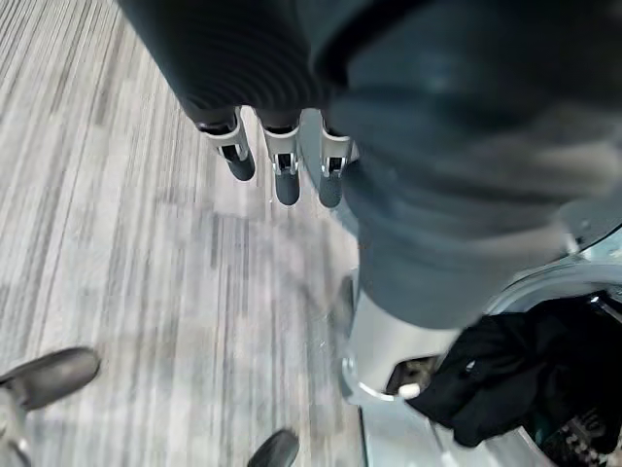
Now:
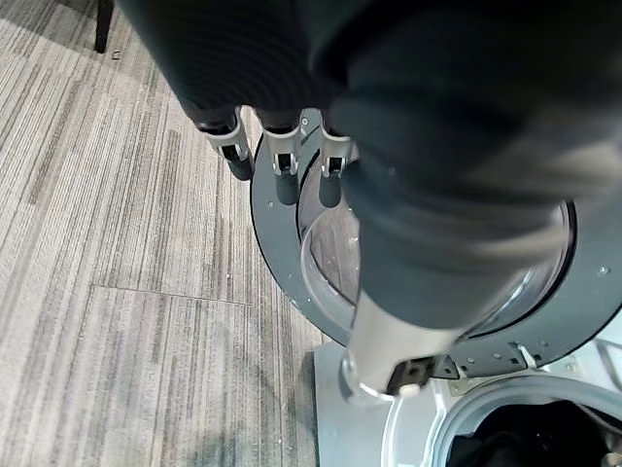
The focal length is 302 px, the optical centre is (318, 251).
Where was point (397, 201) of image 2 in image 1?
on the gripper
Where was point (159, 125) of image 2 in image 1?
hidden
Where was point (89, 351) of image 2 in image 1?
[160, 254]
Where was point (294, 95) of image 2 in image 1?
on the gripper
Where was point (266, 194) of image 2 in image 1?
hidden
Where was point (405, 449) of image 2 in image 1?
hidden
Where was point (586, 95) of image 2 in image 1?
on the gripper
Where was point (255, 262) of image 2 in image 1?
hidden
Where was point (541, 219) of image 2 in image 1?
on the gripper
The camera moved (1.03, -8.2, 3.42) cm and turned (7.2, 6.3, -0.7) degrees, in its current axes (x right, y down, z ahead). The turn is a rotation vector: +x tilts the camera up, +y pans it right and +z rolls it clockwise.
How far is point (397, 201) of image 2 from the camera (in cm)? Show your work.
Same point in image 1: it moves with the camera, so can't triangulate
Depth ≈ 7.3 cm
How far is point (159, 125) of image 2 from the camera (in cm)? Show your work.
Same point in image 1: hidden, so can't triangulate
Depth ≈ 68.2 cm
